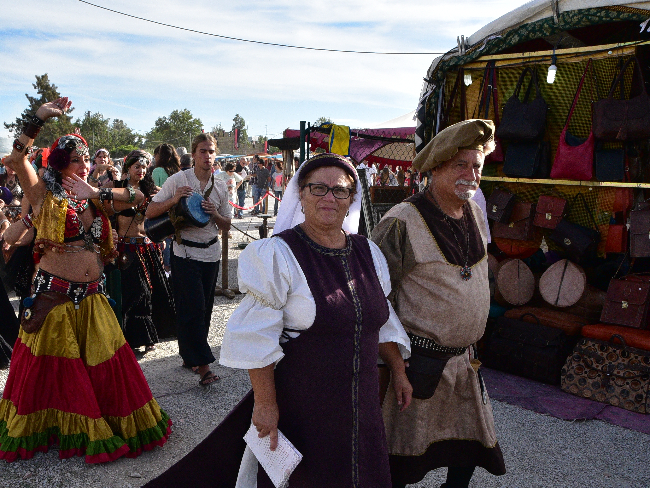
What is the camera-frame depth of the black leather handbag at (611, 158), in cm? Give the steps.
Edge pixels: (601, 140), (601, 180)
Real span parallel to the image plane ≈ 35.8 cm
Span in pixels = 180 - 140 = 40 px
Focal length ≈ 540 px
Depth = focal length · real span / span in pixels = 540 · 35.8 / 40 = 483.3 cm
